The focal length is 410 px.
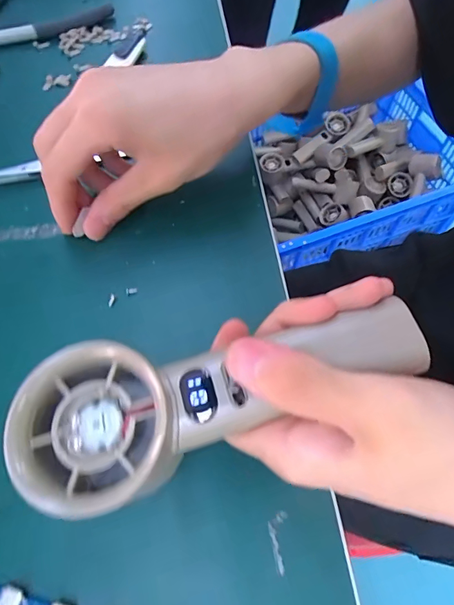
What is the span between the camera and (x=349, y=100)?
302mm

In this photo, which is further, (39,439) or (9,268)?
(9,268)

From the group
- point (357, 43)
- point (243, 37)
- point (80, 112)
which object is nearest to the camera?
point (80, 112)

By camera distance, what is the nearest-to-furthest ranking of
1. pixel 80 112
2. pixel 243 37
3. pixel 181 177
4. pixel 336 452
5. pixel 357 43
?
1. pixel 336 452
2. pixel 80 112
3. pixel 181 177
4. pixel 357 43
5. pixel 243 37

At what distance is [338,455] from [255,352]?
0.151 ft

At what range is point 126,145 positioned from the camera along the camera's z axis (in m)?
0.206

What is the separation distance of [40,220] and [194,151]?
112 millimetres

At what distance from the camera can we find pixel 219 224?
0.919ft

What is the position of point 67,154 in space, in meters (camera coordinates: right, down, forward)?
(-0.081, -0.076, 0.203)

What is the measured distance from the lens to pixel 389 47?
11.26 inches

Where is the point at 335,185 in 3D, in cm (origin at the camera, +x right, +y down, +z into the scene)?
(25.1, -27.2, 91.7)

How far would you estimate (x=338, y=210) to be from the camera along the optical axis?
0.897 meters

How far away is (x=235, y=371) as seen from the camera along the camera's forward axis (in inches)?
6.20

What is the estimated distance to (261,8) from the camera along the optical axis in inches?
33.99

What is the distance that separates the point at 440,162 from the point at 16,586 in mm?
994

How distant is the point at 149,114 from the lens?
20.0 centimetres

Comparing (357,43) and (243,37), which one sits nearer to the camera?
(357,43)

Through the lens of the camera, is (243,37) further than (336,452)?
Yes

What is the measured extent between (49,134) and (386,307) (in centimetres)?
18.7

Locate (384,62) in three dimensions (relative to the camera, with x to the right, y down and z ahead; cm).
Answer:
(11.8, -18.1, 29.2)

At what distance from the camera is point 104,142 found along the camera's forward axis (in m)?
0.202

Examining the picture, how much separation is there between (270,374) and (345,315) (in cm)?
4.5

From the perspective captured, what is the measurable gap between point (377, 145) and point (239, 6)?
0.423 m
